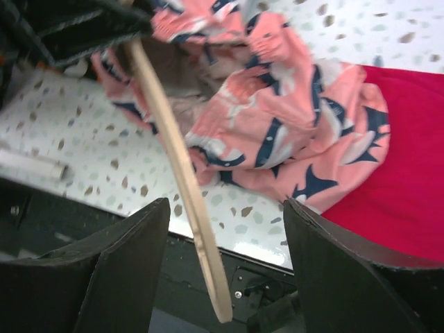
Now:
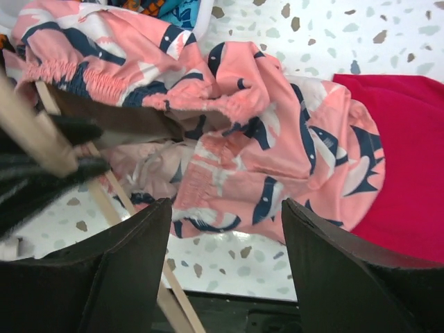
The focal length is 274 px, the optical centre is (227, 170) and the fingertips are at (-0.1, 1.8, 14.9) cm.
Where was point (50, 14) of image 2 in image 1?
out of view
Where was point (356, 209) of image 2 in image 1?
[354, 174]
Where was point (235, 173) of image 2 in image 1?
[247, 108]
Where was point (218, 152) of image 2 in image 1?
[239, 95]
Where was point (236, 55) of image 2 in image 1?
[268, 22]
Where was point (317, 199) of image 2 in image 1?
[319, 163]
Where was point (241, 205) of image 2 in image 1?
[249, 145]
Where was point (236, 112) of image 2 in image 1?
[259, 49]
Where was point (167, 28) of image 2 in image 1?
out of view
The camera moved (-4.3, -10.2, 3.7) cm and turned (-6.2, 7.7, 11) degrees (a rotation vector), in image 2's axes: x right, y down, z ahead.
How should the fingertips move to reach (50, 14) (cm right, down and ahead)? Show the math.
Match in image 1: out of view, so can't triangulate
Depth: about 24.4 cm
Right of the camera: about -16.0 cm
Down from the camera: about -14.2 cm
Offset = (right, down, depth) - fingertips = (-16.0, -14.2, 24.4) - (-0.1, 1.8, 14.9) = (-15.9, -16.0, 9.5) cm
Between the fingers? no
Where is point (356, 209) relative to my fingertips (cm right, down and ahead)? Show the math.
Match in image 1: (354, 174)
Lens distortion: small
Corrected for the turn = (354, 174) rotated by (6.2, -7.7, -11) degrees = (308, 125)
Shift in y = 125 - 209 = -84 px
Pixels from centre = 125 - 170 = -45 px
Depth = (focal length * move down - pixels from centre * move ahead) / shift = (274 * (-10.2) - (-45) * 3.7) / (-84) = (-2794.8 - (-166.5)) / (-84) = -2628.3 / (-84) = 31.3 cm
Right of the camera = (x - centre x) * depth / focal length = (356 - 227) * 31.3 / 274 = 14.7 cm
Down from the camera = (y - centre y) * depth / focal length = (209 - 170) * 31.3 / 274 = 4.5 cm
Offset = (right, down, depth) - fingertips = (14.7, 4.5, 31.3) - (-0.1, 1.8, 14.9) = (14.8, 2.7, 16.4) cm
Between the fingers? no
